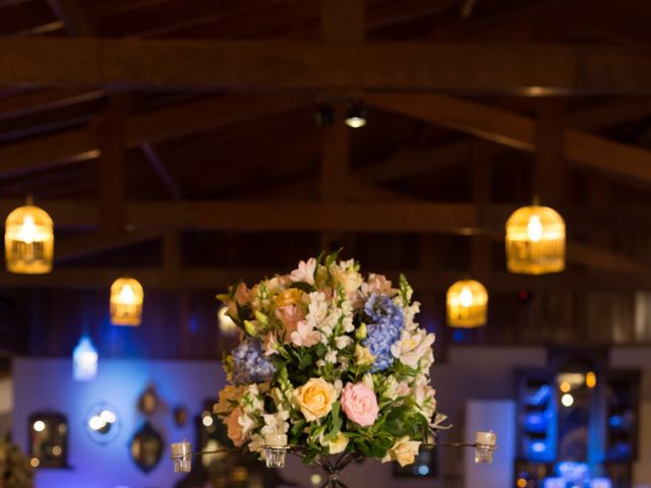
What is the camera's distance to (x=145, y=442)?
15125 mm

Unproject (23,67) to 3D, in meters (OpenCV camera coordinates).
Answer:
(-1.57, -0.92, 6.53)

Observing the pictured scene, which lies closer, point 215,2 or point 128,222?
point 215,2

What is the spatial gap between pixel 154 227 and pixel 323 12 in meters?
4.25

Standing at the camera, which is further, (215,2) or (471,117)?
(471,117)

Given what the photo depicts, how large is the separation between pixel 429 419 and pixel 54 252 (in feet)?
32.2

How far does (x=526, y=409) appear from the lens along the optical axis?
15.0 meters

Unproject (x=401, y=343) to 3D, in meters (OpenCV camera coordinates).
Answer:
(0.17, 0.22, 2.78)

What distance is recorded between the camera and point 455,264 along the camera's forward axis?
50.9 feet

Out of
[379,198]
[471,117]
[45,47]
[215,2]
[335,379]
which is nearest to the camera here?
[335,379]

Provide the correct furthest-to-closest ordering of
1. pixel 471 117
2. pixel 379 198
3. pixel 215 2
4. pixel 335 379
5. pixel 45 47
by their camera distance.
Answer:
1. pixel 379 198
2. pixel 471 117
3. pixel 215 2
4. pixel 45 47
5. pixel 335 379

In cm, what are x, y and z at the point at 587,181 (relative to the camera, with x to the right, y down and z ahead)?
(320, -76, 1536)

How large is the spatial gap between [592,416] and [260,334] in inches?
499

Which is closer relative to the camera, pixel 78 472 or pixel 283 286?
pixel 283 286

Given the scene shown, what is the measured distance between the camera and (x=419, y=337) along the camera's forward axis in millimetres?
2824

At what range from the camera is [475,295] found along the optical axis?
11469 mm

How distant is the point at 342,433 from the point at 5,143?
7.84 meters

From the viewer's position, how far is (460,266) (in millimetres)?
15523

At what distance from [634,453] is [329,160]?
637 cm

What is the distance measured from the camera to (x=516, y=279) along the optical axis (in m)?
13.8

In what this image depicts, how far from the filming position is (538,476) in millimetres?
14781

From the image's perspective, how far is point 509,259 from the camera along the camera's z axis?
806 cm

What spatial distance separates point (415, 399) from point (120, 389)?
41.9ft
